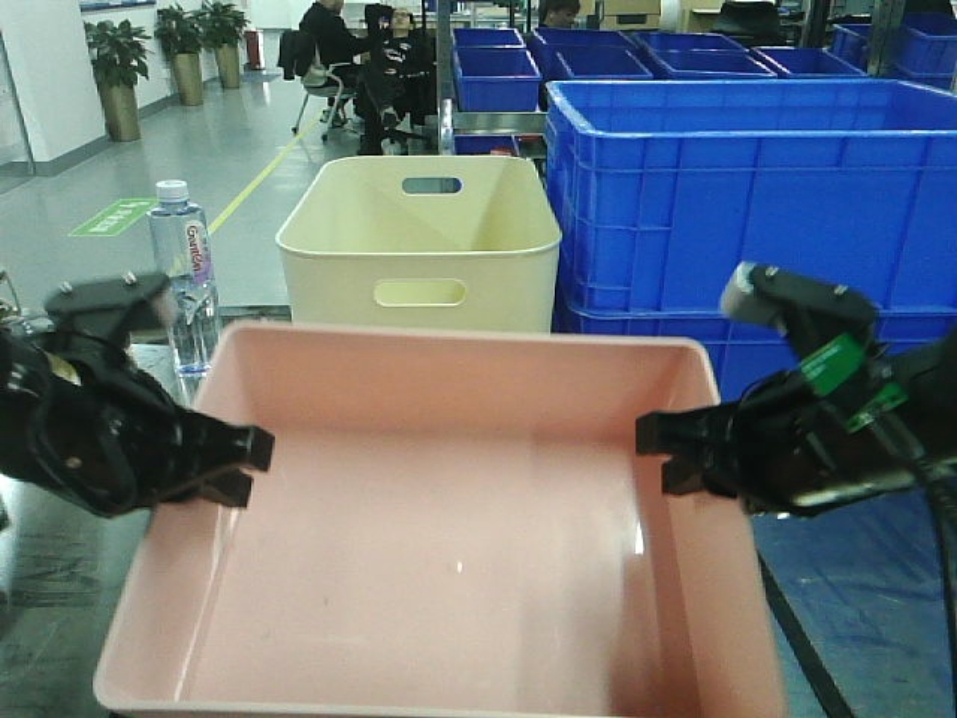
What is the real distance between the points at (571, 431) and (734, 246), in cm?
23.4
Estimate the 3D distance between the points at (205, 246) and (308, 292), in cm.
27.7
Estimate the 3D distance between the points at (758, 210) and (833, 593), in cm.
31.8
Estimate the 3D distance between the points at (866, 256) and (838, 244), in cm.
2.9
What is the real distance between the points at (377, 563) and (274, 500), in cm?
9.1
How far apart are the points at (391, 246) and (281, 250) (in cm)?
34.8
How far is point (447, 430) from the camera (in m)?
0.557
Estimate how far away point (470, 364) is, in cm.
50.9
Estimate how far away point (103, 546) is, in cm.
63.6
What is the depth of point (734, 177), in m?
0.617
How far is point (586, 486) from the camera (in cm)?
52.3
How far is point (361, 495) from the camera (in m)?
0.517
